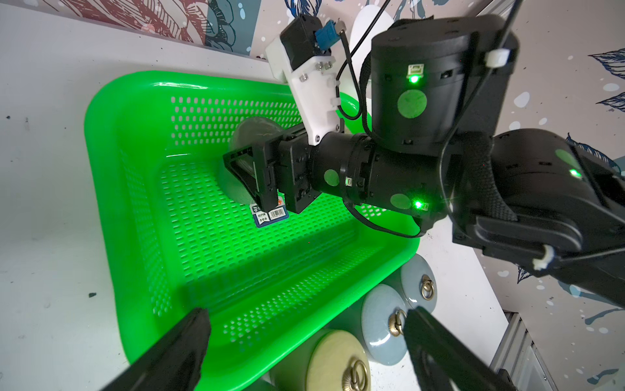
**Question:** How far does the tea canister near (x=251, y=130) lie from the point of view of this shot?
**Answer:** ~24.9 cm

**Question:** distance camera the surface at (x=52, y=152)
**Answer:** ~22.4 cm

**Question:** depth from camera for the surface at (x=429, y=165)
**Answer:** ~13.5 cm

